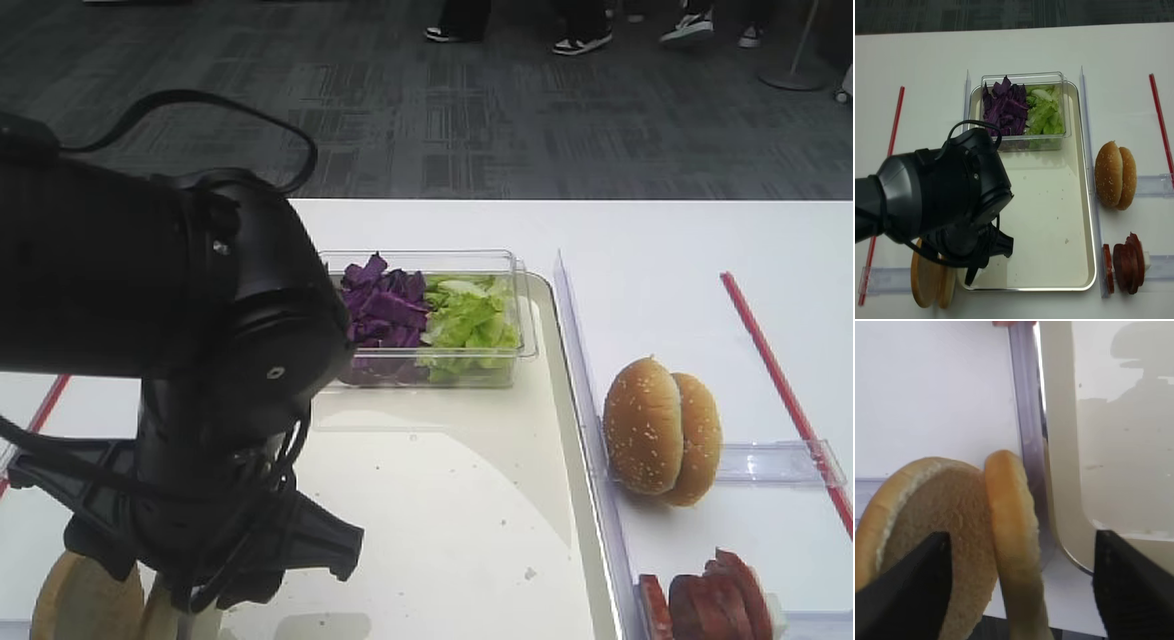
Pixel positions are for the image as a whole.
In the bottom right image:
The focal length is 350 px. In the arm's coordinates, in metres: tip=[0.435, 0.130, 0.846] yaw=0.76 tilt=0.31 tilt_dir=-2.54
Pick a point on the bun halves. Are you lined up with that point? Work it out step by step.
Bun halves: pixel (970, 549)
Where the gripper would land: (1023, 555)
Gap right in the image ~ -0.038 m
Gap up in the image ~ -0.024 m
Image right, in the arm's axes = (cos(yaw), sin(yaw)) = (cos(0.76), sin(0.76)) = (0.725, 0.689)
Image up, in the arm's axes = (-sin(yaw), cos(yaw)) = (-0.689, 0.725)
Move = gap right * image right + gap up * image up = -0.038 * (0.725, 0.689) + (-0.024) * (-0.689, 0.725) = (-0.011, -0.044) m
New position = tip + move = (0.435, 0.130) + (-0.011, -0.044) = (0.424, 0.086) m
Distance to move = sqrt((-0.011)**2 + (-0.044)**2) = 0.045 m
Lined up (within 0.02 m)? 0.045 >= 0.02, so no
